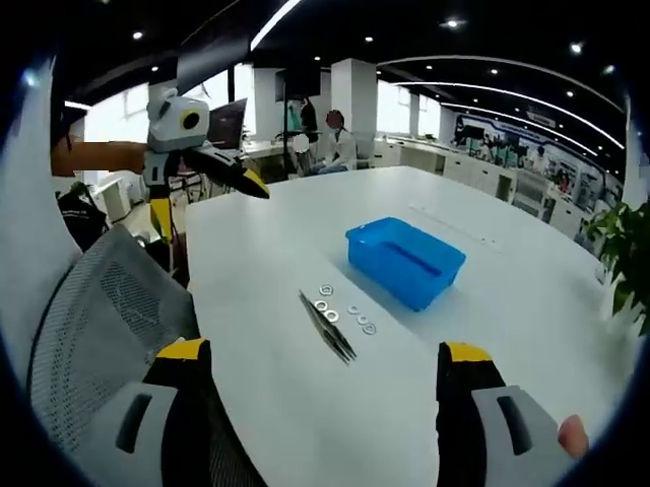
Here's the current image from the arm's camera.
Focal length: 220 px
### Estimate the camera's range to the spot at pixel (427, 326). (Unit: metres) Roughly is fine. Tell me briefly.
It's about 0.24 m away.

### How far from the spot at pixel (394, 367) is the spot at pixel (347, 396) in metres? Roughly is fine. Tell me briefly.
The distance is about 0.06 m.

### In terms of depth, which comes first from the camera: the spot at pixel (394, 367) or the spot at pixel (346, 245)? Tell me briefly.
The spot at pixel (394, 367) sits closer.

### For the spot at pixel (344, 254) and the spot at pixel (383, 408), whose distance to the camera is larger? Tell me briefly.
The spot at pixel (344, 254).

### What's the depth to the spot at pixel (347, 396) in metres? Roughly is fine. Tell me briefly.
0.17 m from the camera.

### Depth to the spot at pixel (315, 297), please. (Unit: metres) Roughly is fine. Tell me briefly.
About 0.29 m.

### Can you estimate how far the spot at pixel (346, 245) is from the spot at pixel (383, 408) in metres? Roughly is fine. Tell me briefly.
Around 0.30 m.

